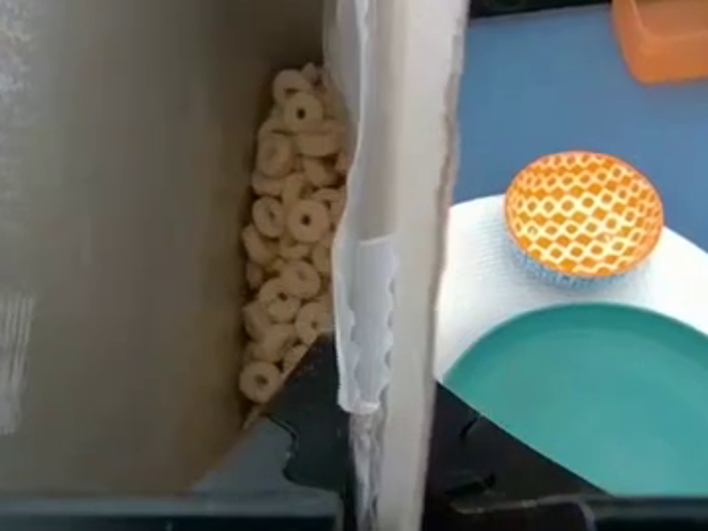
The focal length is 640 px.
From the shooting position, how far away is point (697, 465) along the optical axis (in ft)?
1.561

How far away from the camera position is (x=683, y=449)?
0.482m

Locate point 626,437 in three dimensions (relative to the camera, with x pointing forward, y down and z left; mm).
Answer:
(491, 127, -199)

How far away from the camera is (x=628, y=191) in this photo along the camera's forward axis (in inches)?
21.49

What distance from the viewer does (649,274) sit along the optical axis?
1.834 ft

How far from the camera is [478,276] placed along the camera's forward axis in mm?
580

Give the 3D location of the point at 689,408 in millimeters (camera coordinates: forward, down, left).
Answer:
(492, 105, -244)

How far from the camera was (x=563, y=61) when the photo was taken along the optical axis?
2.299 ft

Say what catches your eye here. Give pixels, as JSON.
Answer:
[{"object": "open box", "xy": [50, 197]}]

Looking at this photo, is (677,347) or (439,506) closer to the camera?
(439,506)

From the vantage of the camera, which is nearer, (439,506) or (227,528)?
(227,528)

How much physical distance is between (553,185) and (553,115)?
0.140 m

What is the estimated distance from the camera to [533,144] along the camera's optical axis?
651mm

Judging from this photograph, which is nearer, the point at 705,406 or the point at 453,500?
the point at 453,500

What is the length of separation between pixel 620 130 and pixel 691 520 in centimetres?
67.1

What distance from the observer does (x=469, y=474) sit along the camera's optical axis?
0.207 feet

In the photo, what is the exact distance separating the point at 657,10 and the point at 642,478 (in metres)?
0.499
